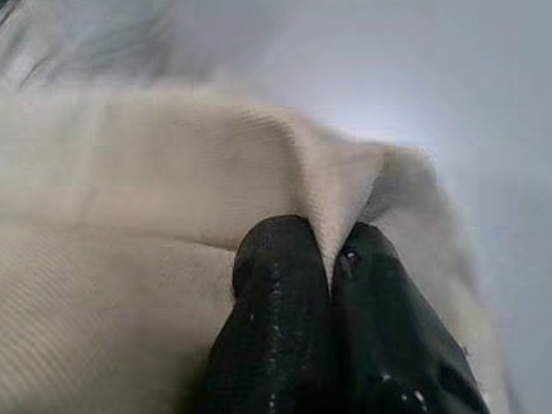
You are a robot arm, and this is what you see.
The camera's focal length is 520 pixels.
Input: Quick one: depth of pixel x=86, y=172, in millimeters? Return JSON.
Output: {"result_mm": 120}
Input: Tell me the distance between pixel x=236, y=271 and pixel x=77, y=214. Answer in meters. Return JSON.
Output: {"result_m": 0.050}
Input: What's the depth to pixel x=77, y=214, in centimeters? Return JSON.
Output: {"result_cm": 11.1}
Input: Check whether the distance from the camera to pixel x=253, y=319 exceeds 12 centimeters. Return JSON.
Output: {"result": false}
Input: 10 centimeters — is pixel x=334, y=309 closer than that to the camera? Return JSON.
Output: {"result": true}
